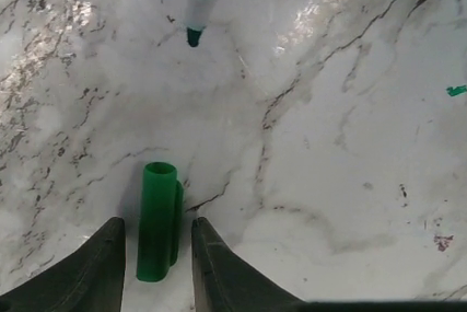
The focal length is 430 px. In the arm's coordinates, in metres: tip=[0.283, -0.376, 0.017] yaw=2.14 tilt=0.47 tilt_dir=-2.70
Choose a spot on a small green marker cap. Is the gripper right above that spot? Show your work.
Small green marker cap: pixel (162, 189)
Spot straight below the gripper: (157, 224)
Gap right in the image ~ 0.002 m
Gap up in the image ~ 0.014 m
Image right, in the arm's axes = (cos(yaw), sin(yaw)) = (cos(2.14), sin(2.14)) = (-0.539, 0.842)
Image up, in the arm's axes = (-sin(yaw), cos(yaw)) = (-0.842, -0.539)
Move = gap right * image right + gap up * image up = 0.002 * (-0.539, 0.842) + 0.014 * (-0.842, -0.539) = (-0.013, -0.006) m
Target = tip + move = (0.283, -0.376) + (-0.013, -0.006) = (0.270, -0.382) m
Distance to move = sqrt((-0.013)**2 + (-0.006)**2) = 0.014 m
Lined up (within 0.02 m)? 0.014 < 0.02, so yes
